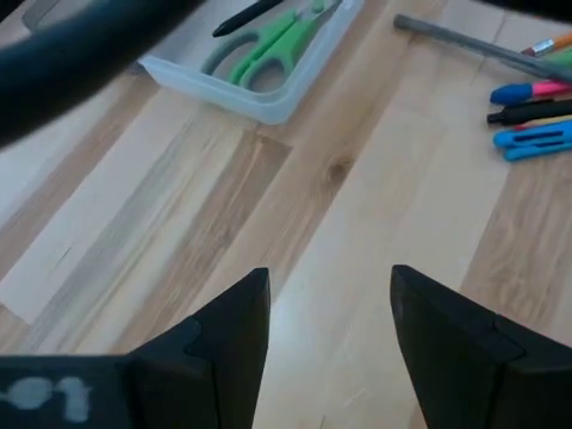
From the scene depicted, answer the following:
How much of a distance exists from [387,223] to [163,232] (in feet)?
0.472

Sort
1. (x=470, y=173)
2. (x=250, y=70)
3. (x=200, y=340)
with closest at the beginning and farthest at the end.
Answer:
(x=200, y=340) < (x=470, y=173) < (x=250, y=70)

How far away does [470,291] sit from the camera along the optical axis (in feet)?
0.669

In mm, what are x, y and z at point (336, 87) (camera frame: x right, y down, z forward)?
(37, -93, 282)

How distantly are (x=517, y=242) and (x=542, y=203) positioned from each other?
0.098 ft

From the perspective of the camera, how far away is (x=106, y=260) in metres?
0.256

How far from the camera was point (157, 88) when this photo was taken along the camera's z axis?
1.037 feet

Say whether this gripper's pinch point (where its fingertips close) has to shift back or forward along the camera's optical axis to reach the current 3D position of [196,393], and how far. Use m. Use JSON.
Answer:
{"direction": "back", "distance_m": 0.058}

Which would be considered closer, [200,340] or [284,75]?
[200,340]

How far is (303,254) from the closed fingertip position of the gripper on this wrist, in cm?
12.3

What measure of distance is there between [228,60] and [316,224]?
0.157 meters

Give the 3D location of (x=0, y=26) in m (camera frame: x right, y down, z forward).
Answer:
(-0.287, -0.189, 0.396)

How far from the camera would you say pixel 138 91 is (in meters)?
0.319

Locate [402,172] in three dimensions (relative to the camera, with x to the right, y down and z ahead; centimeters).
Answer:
(7.4, -2.7, 24.2)

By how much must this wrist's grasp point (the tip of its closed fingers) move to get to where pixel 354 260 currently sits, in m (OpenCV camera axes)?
(0.026, 0.006, 0.115)

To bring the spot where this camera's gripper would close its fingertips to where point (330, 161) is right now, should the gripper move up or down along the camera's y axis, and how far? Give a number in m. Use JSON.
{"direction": "up", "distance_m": 0.055}

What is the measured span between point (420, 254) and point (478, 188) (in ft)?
0.183

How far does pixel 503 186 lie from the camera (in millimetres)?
225

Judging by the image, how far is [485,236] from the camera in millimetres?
215

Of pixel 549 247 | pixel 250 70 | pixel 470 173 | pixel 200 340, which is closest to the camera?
pixel 200 340

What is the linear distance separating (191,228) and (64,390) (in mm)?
222

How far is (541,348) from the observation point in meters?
0.060

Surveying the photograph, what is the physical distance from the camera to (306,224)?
23.9 centimetres

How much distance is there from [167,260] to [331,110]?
0.497ft

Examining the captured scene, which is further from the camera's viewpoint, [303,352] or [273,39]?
[273,39]

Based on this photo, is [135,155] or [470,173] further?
[135,155]

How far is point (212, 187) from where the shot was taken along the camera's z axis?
0.867 ft
